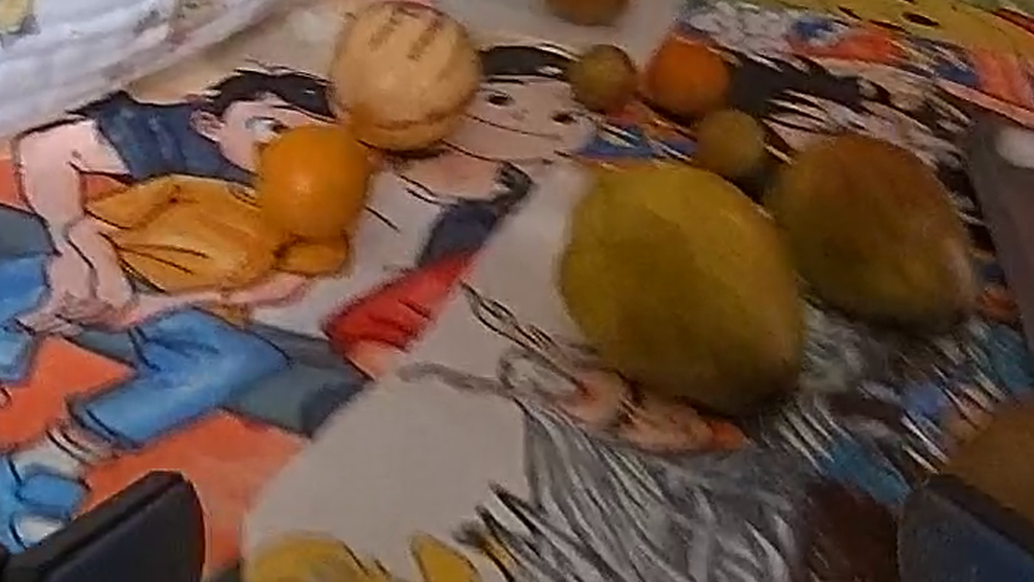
Q: Is the width of the orange fruit near 317,170 greater than 6 cm? Answer yes or no.
A: No
Q: Determine whether the orange fruit near 317,170 must move left or right to become horizontally centred in the image.
A: Right
